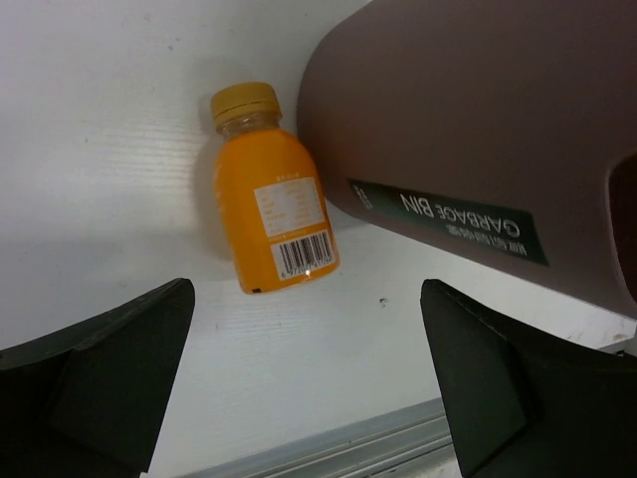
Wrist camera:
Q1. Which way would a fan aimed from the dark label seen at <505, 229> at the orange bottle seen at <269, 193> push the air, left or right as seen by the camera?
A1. left

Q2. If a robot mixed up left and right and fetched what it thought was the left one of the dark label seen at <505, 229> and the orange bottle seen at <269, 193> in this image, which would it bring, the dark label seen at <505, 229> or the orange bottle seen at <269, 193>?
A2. the dark label

